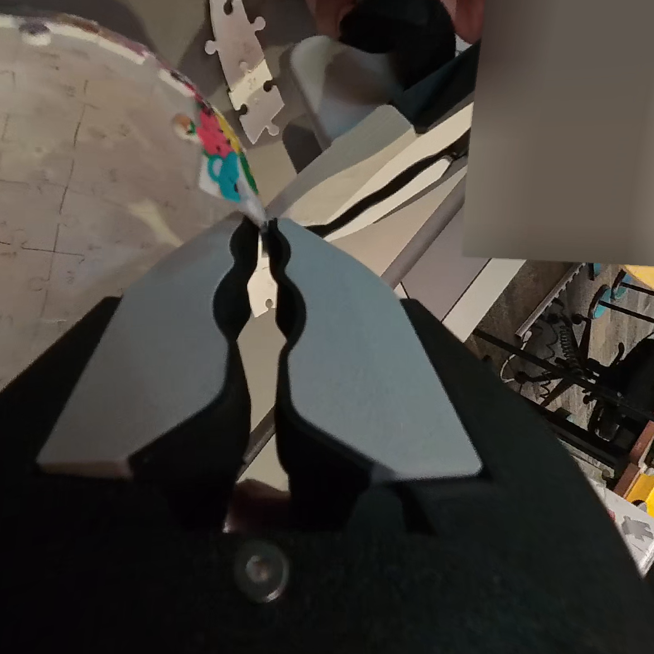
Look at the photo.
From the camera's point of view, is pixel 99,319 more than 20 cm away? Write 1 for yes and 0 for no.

0

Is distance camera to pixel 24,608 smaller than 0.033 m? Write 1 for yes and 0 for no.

0

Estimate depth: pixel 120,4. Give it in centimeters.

15.1 cm

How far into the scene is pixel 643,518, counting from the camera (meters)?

0.323 m

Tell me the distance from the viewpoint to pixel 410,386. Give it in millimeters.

81 mm

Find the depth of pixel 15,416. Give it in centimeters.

6.6 cm

